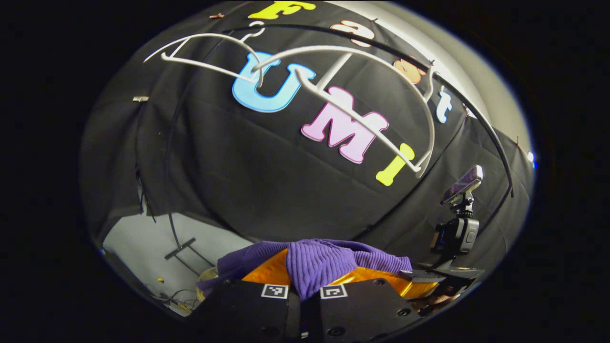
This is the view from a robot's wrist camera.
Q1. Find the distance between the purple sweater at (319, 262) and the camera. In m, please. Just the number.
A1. 0.086

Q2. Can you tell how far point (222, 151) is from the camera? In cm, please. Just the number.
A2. 63.6

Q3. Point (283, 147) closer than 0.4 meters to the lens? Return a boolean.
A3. false

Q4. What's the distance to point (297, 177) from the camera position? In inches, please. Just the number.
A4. 28.6

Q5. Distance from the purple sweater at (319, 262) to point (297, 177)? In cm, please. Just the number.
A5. 64.3

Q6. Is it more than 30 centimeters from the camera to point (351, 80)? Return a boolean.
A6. true

